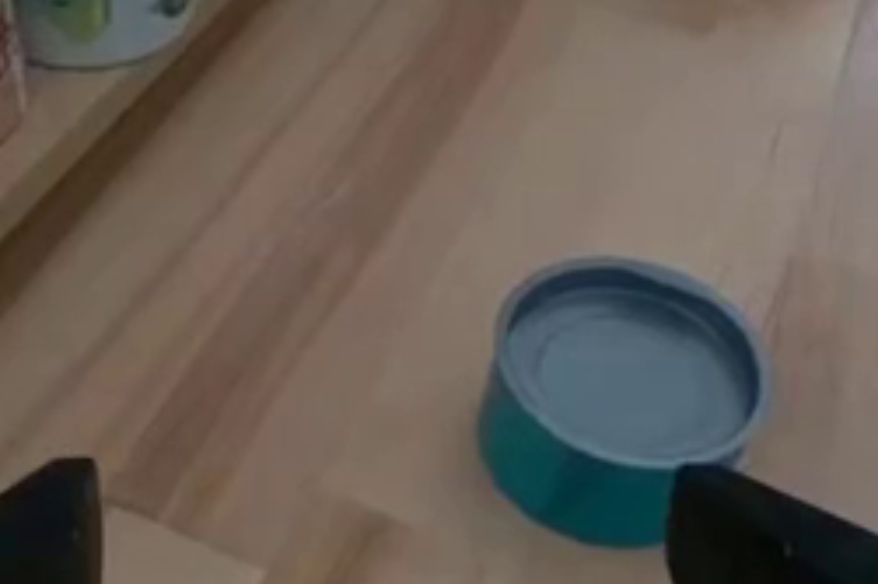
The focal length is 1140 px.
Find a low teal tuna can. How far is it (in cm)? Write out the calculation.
Location: (620, 400)
Endpoints: (585, 541), (653, 267)
Apparent size = √((653 - 585)² + (541 - 267)²) = 282 px
Actual size ≈ 7.4 cm
Distance from the camera = focal length · actual size / apparent size = 1140 · 7.4 / 282 = 29.9 cm
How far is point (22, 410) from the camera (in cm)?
29.9
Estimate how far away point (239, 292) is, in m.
0.330
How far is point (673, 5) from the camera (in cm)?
43.7
